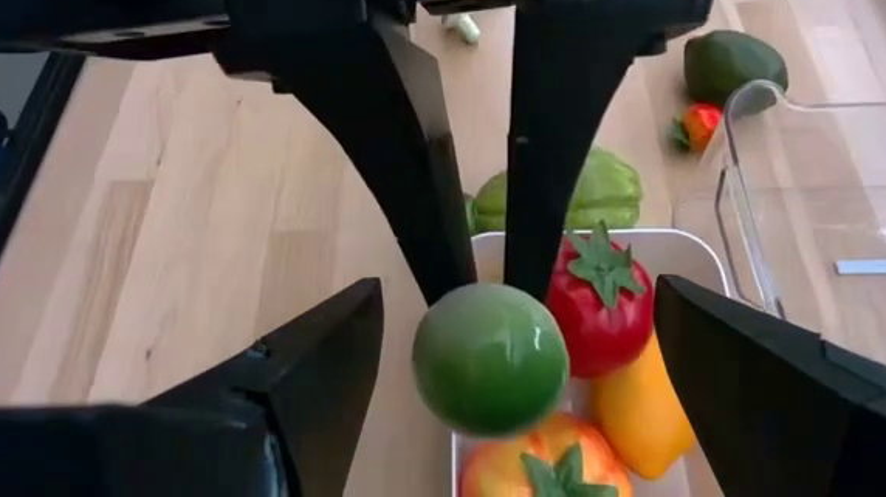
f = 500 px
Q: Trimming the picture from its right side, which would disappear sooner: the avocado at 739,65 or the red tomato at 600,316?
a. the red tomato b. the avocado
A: b.
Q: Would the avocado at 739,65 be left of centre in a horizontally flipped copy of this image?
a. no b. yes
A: b.
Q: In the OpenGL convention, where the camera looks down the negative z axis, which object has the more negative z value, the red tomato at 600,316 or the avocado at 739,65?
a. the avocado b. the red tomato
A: a.
